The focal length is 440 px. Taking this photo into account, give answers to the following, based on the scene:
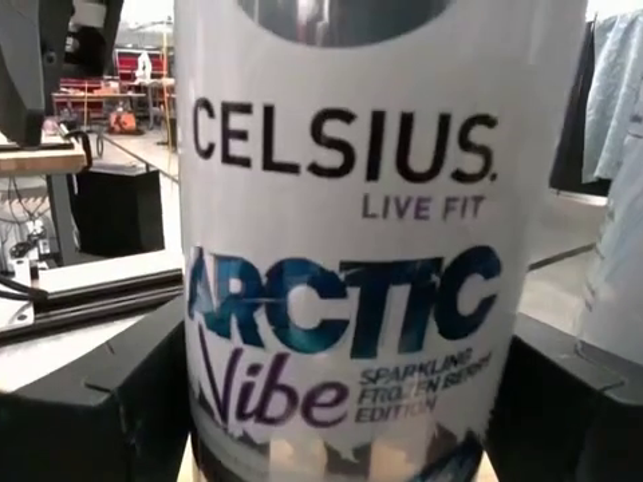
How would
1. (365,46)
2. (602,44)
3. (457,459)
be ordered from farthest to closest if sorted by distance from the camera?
(602,44), (457,459), (365,46)

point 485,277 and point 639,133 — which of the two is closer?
point 485,277

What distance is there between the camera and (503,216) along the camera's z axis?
0.058 m

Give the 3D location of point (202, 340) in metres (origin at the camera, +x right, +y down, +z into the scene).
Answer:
(-0.018, 0.016, 0.066)

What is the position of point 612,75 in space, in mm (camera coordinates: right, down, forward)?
(2514, -1435, 3953)

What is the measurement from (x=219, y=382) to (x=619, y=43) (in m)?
4.907

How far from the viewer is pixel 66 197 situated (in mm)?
1679

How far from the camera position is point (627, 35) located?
3845mm

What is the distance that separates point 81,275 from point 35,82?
0.476 metres

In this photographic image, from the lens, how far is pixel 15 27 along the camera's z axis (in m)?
0.129

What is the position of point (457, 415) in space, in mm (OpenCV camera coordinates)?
(20, 26, 68)

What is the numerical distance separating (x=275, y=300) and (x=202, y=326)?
0.015 meters

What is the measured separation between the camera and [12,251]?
2.168m

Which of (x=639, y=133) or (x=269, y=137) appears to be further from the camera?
(x=639, y=133)

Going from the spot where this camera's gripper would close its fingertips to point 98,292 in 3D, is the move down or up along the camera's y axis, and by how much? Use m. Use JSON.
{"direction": "down", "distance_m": 0.044}

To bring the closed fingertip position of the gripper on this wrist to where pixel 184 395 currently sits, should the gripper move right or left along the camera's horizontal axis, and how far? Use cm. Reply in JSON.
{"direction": "left", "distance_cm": 2.8}

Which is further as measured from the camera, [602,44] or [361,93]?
[602,44]

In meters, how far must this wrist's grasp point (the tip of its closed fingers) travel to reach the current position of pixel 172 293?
0.438

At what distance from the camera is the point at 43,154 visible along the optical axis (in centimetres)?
143.9

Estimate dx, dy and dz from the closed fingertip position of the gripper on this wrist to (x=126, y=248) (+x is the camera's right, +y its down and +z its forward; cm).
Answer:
(-118.9, 2.7, 244.3)

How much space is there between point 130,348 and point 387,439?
0.142ft

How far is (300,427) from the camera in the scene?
0.207ft

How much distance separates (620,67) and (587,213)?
1.261 meters

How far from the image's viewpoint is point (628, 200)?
89mm

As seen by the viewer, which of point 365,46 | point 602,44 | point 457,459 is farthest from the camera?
point 602,44

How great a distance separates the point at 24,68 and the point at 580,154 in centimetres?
484.6

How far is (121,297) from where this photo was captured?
1.627 ft
